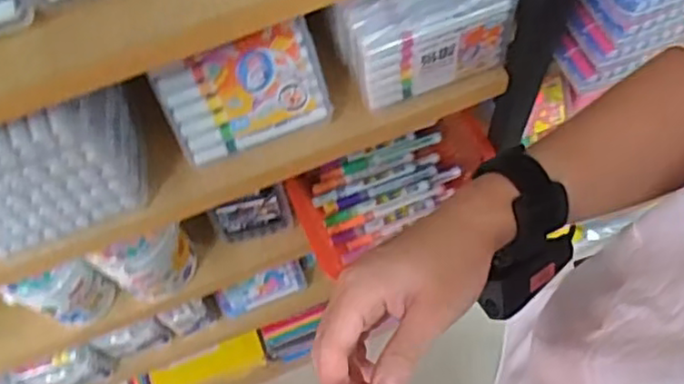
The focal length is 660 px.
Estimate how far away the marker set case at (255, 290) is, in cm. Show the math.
Edges: (217, 307), (305, 270)
Actual size ≈ 15.2 cm
Apparent size = √((305 − 217)² + (307 − 270)²) = 95 px
Depth = focal length × actual size ÷ apparent size = 660 × 15.2 ÷ 95 = 105.6 cm
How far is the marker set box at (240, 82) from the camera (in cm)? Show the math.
Edges: (166, 122), (321, 63)
Actual size ≈ 15.9 cm
Apparent size = √((321 − 166)² + (122 − 63)²) = 166 px
Depth = focal length × actual size ÷ apparent size = 660 × 15.9 ÷ 166 = 63.2 cm
